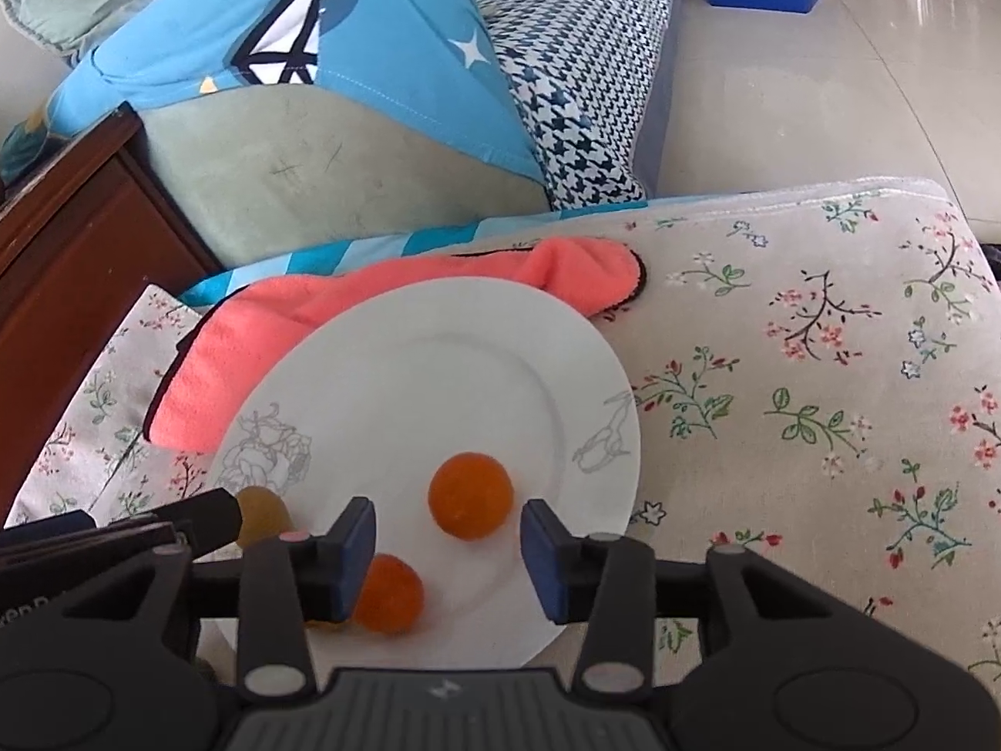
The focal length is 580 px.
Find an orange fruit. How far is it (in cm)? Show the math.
Position in the image: (471, 495)
Endpoints: (439, 527), (502, 465)
Span in pixels = √((502 - 439)² + (527 - 465)²) = 88 px
Actual span ≈ 3.2 cm
Depth = focal length × actual span / span in pixels = 580 × 3.2 / 88 = 21.1 cm
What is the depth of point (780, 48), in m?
1.003
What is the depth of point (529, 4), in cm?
51.3
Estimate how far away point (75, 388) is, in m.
0.387
